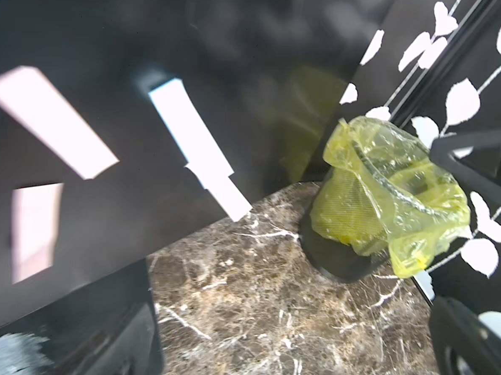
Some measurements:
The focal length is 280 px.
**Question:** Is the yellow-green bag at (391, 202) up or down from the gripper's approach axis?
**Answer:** down

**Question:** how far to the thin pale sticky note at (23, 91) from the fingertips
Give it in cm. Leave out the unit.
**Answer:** 15.4

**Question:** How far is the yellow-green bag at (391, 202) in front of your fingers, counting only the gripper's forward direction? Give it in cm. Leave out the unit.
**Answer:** 30.4

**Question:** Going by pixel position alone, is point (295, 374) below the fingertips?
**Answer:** yes

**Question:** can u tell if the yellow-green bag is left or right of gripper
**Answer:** right

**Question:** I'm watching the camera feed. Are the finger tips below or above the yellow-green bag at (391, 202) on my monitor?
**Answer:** below

